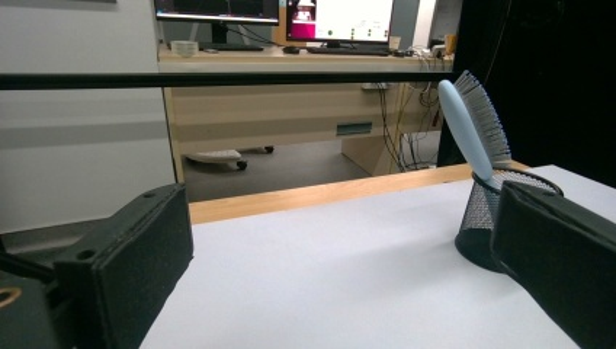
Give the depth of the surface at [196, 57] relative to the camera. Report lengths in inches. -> I'd estimate 50 in.
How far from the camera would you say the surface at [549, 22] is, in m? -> I'd estimate 1.29 m.
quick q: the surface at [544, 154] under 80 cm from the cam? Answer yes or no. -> No.
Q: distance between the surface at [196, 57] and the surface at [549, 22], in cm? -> ~145 cm
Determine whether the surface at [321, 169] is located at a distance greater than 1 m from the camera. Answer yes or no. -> Yes.
